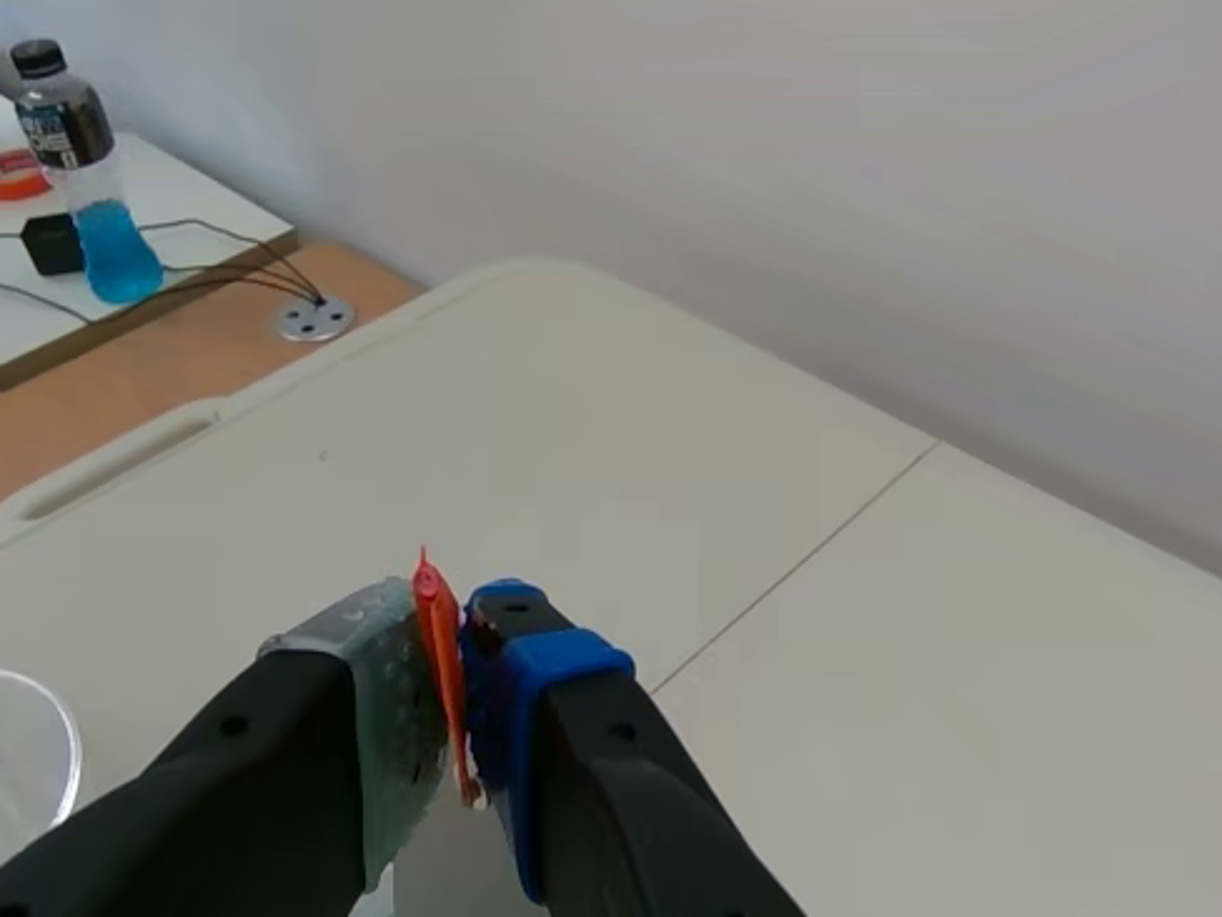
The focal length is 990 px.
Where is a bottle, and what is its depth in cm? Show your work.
Position in the image: (56, 106)
Opposite edges: (54, 183), (114, 157)
Apparent size = √((114 − 54)² + (183 − 157)²) = 65 px
True size ≈ 5.7 cm
Distance from the camera = focal length × true size / apparent size = 990 × 5.7 / 65 = 86.8 cm
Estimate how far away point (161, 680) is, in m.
0.371
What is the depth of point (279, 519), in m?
0.424
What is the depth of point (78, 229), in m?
0.899
